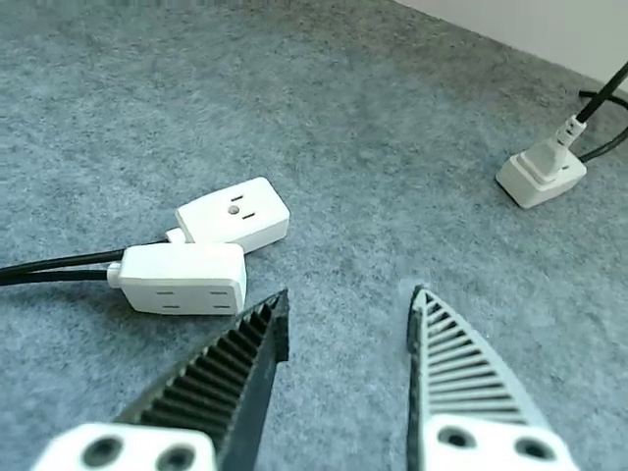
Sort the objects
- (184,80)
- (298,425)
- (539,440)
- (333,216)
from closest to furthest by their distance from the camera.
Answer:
(539,440) → (298,425) → (333,216) → (184,80)

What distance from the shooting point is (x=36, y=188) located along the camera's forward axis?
0.23 metres

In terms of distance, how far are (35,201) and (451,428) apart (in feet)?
0.73

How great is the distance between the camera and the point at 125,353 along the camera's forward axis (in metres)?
0.19

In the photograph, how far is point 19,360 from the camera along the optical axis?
7.02 inches

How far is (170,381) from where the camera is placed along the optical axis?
0.301 ft

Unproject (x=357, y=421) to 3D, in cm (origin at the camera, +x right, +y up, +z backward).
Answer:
(1.8, -7.7, -18.5)

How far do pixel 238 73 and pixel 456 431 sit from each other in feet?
0.92

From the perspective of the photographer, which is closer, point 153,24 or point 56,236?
point 56,236

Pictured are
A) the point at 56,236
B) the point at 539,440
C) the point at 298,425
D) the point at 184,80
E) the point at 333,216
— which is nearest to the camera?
the point at 539,440

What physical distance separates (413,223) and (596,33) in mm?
255

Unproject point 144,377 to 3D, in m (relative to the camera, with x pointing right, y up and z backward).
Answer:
(-0.069, -0.058, -0.182)

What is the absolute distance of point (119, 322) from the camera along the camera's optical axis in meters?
0.19

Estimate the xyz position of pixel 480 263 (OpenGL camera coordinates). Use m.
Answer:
(0.091, -0.015, -0.243)

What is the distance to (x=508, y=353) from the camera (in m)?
0.21

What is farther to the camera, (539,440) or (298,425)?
(298,425)

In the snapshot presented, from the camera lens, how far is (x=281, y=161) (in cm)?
26.3

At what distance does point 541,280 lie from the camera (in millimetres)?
243

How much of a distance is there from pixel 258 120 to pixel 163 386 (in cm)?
21.6

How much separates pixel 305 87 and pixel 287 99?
19mm

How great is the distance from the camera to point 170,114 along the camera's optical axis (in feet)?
0.89

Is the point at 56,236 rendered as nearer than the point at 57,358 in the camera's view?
No

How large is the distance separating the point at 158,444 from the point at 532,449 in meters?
0.06
